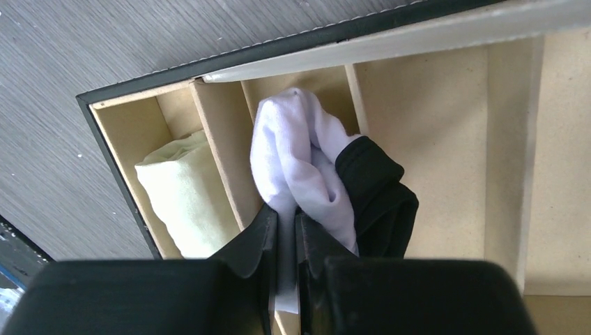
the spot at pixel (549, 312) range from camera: 16 centimeters
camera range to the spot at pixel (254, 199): 15 centimeters
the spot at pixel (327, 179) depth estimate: 12 centimeters
